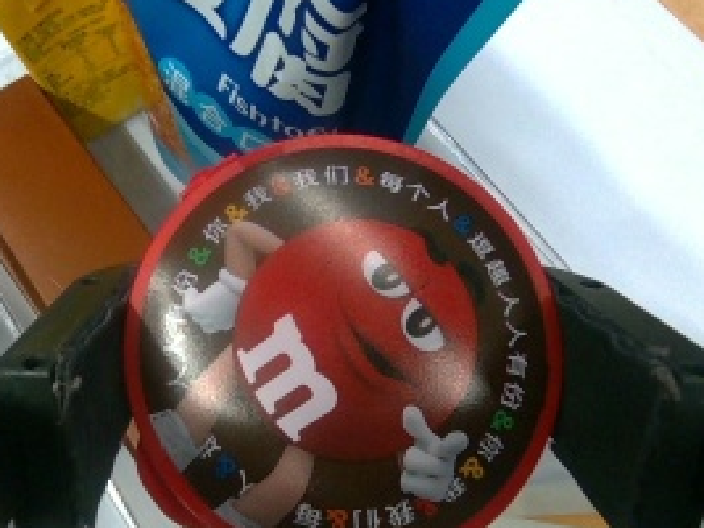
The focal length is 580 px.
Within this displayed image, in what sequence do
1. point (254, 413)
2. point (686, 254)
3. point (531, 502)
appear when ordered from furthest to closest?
point (686, 254), point (531, 502), point (254, 413)

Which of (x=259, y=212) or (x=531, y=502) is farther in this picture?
(x=531, y=502)

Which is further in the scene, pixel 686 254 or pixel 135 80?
pixel 686 254

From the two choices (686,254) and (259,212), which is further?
(686,254)

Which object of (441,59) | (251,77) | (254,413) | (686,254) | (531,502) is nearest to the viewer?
(254,413)

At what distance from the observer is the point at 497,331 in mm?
88

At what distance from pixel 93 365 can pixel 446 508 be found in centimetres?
5.4

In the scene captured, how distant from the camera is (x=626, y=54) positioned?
316 mm

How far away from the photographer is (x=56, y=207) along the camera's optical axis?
19.6 centimetres

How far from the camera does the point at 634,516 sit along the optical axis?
0.249ft

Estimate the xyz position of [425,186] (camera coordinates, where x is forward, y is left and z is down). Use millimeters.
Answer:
(87, -11, -11)

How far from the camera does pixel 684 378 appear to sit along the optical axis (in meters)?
0.070

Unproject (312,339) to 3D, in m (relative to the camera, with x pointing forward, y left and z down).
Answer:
(0.084, 0.006, 0.011)

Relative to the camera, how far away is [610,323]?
0.273 ft

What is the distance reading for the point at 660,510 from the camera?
0.075m

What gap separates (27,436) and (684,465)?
0.078 metres

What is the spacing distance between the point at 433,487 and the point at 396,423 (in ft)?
0.034

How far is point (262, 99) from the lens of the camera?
142 millimetres

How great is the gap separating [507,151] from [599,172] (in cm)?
4.5

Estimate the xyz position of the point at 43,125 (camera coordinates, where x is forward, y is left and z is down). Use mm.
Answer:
(205, 117, -53)

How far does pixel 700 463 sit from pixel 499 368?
26mm

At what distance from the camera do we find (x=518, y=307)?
0.089 metres
